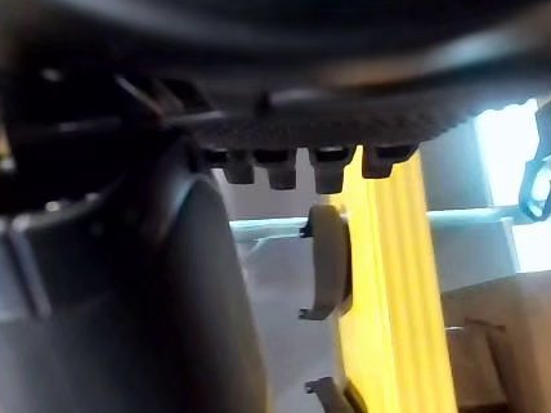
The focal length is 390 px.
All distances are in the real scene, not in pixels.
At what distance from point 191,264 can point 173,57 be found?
1.22 inches

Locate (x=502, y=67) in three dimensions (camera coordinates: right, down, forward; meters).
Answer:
(0.032, -0.020, 0.057)

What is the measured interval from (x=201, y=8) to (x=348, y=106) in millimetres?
27

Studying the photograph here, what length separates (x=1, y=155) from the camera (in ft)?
0.223

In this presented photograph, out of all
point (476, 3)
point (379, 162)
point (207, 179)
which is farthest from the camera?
point (379, 162)

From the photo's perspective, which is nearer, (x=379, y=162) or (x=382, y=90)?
(x=382, y=90)

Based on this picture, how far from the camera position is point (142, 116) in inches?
2.42

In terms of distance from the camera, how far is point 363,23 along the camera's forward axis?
0.054 metres

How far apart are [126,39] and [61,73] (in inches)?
0.49

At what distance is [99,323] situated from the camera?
5.1 cm

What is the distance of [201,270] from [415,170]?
0.900ft

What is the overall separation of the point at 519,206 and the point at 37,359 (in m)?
1.122

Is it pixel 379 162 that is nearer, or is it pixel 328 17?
pixel 328 17

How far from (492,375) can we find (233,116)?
0.573 metres

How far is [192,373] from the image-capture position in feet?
0.195

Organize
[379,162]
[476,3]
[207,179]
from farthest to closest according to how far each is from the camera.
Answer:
[379,162]
[207,179]
[476,3]

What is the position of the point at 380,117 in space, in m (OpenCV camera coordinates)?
(0.018, -0.015, 0.069)

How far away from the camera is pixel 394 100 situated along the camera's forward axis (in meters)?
0.063

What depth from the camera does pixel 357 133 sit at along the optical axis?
77mm

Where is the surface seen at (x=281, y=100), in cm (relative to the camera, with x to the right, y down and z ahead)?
(0.1, -1.7, 6.3)

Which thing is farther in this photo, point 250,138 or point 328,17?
point 250,138

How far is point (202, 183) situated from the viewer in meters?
0.074

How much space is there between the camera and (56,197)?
5.6cm
